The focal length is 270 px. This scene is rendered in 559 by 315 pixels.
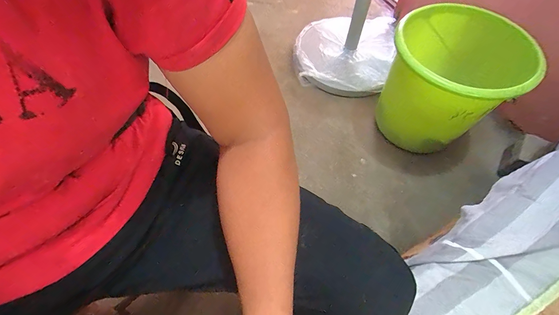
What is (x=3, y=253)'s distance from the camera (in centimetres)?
24.5

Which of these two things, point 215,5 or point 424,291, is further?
point 424,291

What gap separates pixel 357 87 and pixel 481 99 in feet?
1.347

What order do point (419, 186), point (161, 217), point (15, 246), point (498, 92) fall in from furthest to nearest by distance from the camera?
point (419, 186) → point (498, 92) → point (161, 217) → point (15, 246)

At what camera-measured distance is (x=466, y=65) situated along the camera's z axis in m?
0.815

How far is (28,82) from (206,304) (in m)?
0.685

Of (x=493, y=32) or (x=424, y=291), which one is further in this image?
(x=493, y=32)

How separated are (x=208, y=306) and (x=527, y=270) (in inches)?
25.73

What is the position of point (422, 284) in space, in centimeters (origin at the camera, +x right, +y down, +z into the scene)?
(19.8, 17.6, 37.9)

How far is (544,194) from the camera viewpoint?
0.427 meters

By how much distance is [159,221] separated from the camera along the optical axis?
36.6 centimetres

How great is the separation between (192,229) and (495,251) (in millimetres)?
429

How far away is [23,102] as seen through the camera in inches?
6.38

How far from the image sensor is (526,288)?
37.3 centimetres

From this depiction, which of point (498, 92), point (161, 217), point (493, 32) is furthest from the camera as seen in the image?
point (493, 32)

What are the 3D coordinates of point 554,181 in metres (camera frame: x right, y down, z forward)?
(0.440, 0.038, 0.438)

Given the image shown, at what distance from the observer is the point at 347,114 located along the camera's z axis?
964 millimetres

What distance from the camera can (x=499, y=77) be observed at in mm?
791

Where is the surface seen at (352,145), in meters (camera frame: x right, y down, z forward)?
(0.242, -0.040, 0.907)

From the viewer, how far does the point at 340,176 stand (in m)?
0.866

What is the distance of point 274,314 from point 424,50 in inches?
37.52

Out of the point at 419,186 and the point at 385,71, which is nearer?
the point at 419,186
